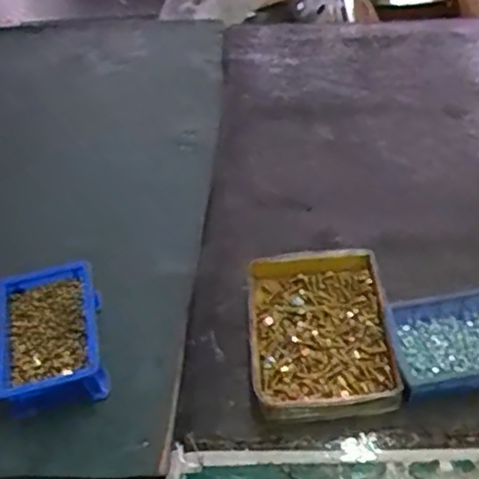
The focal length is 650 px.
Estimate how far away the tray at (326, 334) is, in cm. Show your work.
Endpoints: (326, 251), (326, 420)
True size ~ 17.4 cm
Size in pixels = 420 - 251 = 169 px
Depth = focal length * true size / size in pixels = 650 * 17.4 / 169 = 66.9 cm
